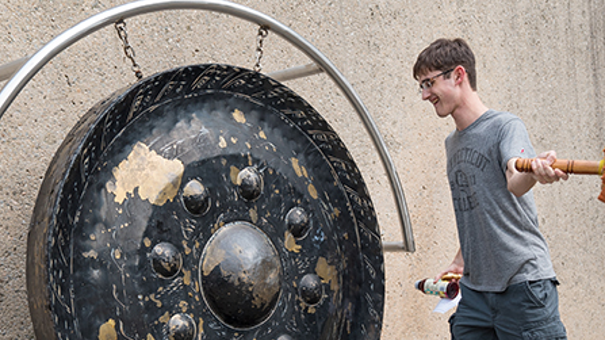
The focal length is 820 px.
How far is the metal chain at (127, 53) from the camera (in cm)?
229.5
